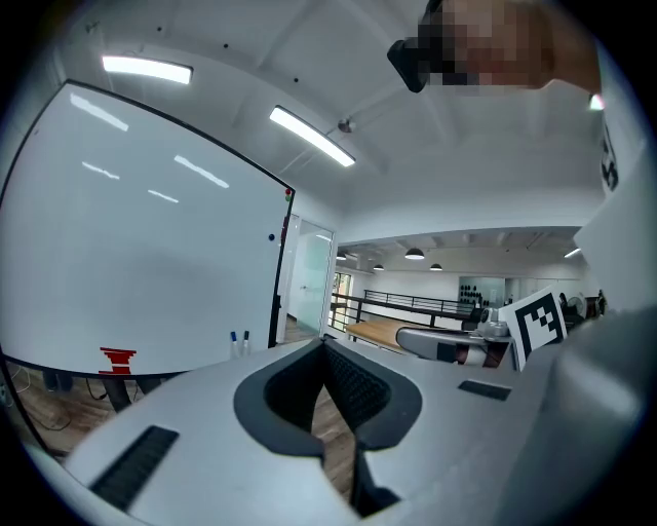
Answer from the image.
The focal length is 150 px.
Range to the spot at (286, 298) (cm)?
It's 268.1 cm away.
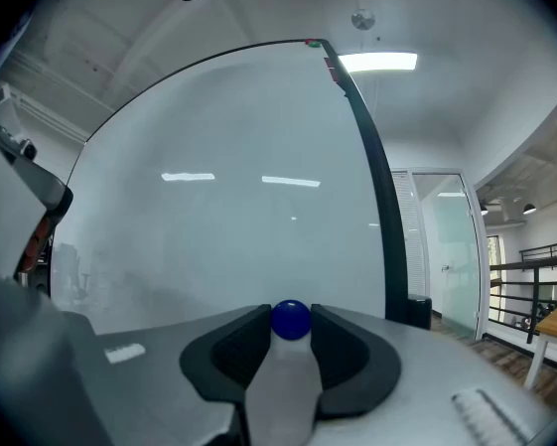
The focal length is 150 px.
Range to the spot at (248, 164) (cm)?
It's 14.6 cm away.
